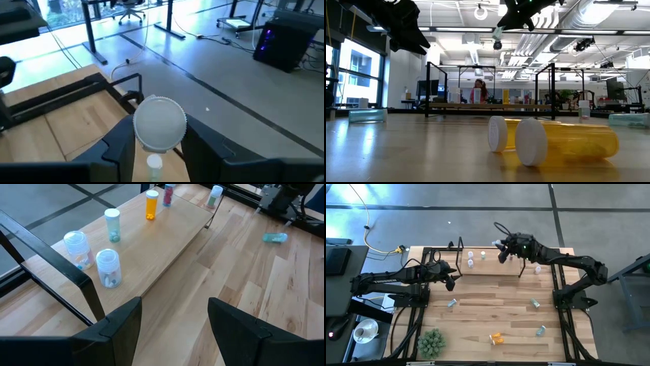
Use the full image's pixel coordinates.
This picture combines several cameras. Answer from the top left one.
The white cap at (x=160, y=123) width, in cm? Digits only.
2.5
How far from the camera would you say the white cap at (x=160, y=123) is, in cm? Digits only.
9.2
